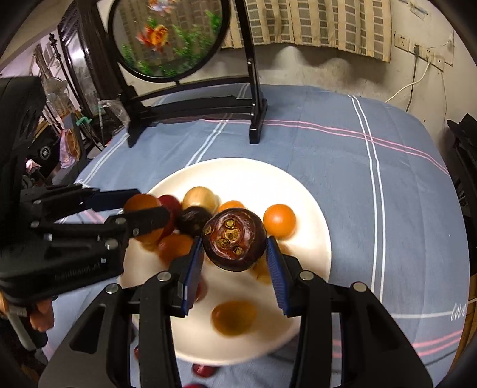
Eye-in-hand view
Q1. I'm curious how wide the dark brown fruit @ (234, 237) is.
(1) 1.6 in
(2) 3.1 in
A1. 1

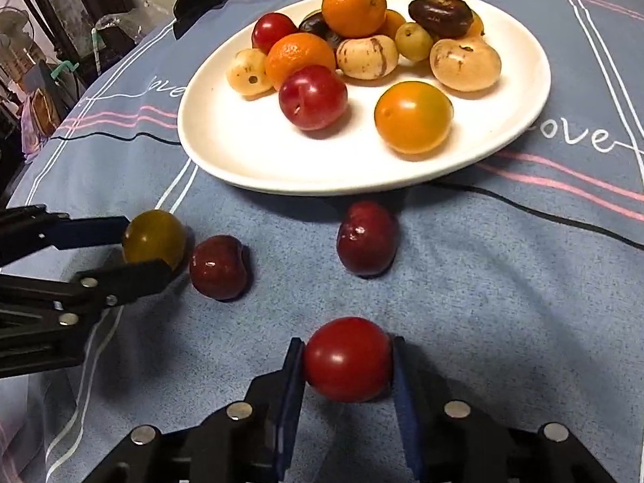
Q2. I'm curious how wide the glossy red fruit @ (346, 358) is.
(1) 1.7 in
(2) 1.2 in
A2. 2

